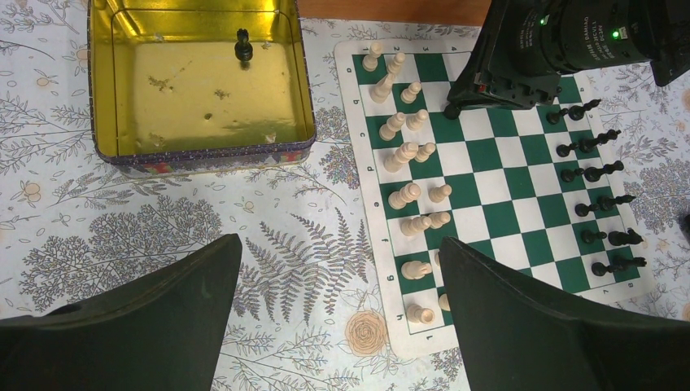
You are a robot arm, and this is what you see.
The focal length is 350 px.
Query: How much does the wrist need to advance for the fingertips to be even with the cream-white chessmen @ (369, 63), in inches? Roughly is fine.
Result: 11 in or so.
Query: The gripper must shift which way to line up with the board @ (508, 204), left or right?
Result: Going by the photo, right.
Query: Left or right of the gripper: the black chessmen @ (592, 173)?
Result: It's right for the black chessmen @ (592, 173).
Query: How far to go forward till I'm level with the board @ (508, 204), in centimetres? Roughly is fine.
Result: 16 cm forward.
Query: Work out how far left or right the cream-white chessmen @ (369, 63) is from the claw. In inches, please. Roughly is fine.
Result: 1 in to the right, approximately.
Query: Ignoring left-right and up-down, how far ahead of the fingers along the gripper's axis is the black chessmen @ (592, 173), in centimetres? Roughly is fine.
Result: Around 21 cm forward.
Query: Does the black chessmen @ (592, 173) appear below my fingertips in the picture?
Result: No.
